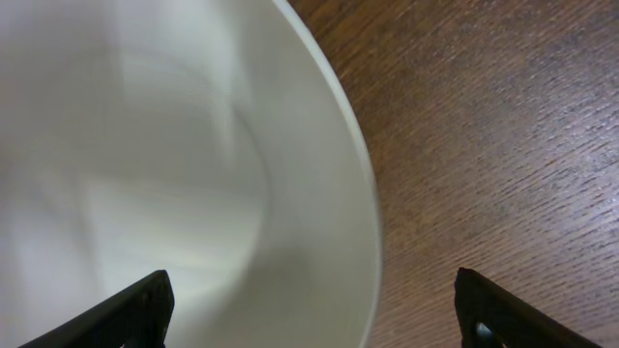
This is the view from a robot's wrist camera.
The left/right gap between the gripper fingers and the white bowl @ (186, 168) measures 0.05 m to the left.
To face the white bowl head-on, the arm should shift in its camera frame up.
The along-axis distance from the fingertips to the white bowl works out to 0.05 m.
